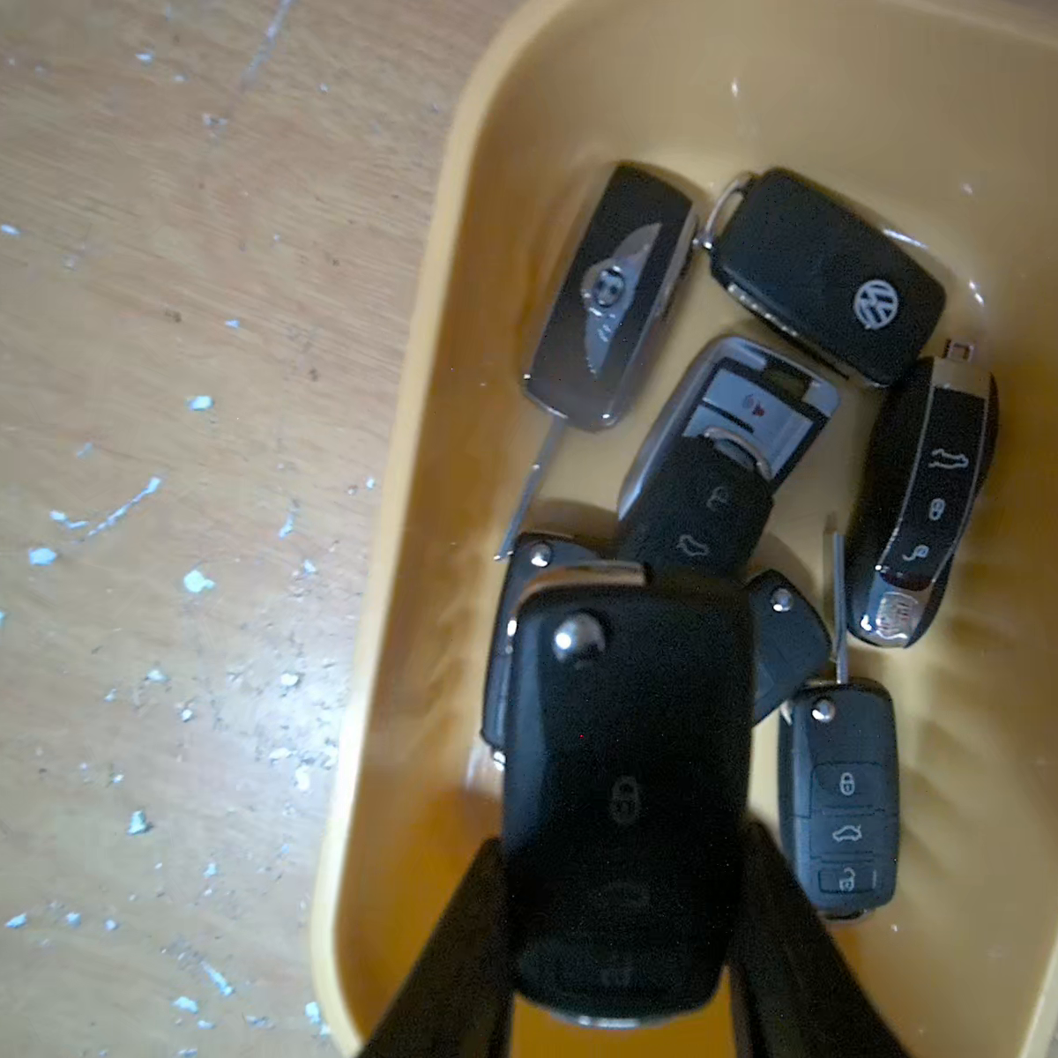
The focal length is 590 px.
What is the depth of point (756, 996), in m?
0.07
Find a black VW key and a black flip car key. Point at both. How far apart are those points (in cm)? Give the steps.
Black VW key: pixel (789, 629), depth ≈ 16.6 cm
Black flip car key: pixel (936, 428), depth ≈ 16.2 cm
Gap in the image plane ≈ 6.5 cm
Depth gap = 16.6 − 16.2 = 0.4 cm
Straight-line distance = √(gap in the image plane² + depth gap²) = √(6.5² + 0.4²) = 6.5 cm
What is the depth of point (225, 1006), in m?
0.20
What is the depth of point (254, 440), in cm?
18.5
